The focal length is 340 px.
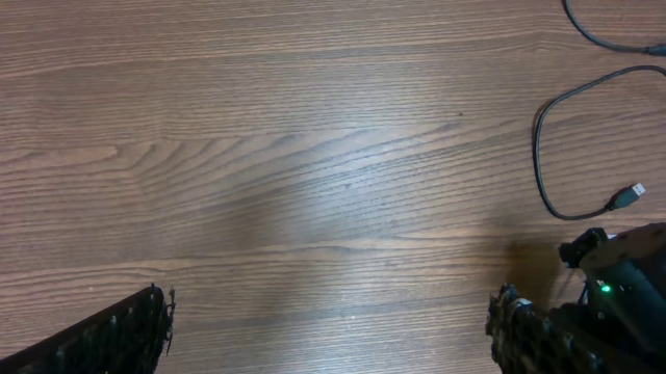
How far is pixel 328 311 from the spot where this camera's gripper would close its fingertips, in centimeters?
28.6

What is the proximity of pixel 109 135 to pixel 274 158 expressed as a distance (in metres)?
0.173

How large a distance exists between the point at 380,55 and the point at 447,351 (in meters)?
0.339

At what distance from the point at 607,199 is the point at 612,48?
7.21 inches

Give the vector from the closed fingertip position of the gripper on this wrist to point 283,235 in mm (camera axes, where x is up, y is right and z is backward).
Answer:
(-17, -54, -267)

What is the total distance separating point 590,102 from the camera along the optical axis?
1.306 feet

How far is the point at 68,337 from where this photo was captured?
6.5 centimetres

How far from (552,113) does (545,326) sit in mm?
398

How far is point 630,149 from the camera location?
15.72 inches

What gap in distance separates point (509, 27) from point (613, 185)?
0.734 ft

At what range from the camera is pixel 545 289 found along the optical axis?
384 mm

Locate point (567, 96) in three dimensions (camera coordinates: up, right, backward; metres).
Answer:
(0.108, 0.275, -0.395)

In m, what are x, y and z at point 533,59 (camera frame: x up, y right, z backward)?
(0.151, 0.234, -0.395)

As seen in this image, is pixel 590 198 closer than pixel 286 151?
No

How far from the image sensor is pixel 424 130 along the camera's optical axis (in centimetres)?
38.0

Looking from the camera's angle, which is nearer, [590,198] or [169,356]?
[169,356]

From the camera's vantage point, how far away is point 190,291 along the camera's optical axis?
0.352 metres

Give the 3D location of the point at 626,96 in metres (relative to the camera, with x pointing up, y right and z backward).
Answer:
(0.110, 0.351, -0.402)

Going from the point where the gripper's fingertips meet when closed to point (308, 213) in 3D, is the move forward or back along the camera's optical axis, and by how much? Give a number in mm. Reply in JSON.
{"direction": "forward", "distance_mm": 271}

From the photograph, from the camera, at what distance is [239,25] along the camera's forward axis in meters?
0.370

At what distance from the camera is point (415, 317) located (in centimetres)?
37.1

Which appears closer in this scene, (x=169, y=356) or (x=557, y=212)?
(x=169, y=356)

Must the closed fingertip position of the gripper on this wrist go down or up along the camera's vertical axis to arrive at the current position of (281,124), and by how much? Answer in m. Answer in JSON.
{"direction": "up", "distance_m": 0.103}

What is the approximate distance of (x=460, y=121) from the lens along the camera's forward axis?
38.4 cm

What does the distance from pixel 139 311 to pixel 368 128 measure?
320 millimetres
